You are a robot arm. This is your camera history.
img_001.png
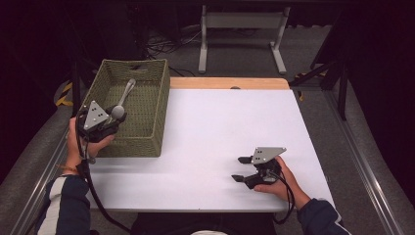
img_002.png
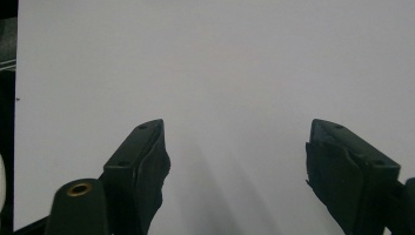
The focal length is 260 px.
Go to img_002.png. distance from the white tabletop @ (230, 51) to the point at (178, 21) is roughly 6 cm
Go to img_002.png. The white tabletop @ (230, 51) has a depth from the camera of 20 cm.
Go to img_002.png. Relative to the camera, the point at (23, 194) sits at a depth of 14 cm.
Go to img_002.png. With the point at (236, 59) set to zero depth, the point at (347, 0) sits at 4 cm.
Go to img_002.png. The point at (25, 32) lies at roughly 22 cm from the camera.
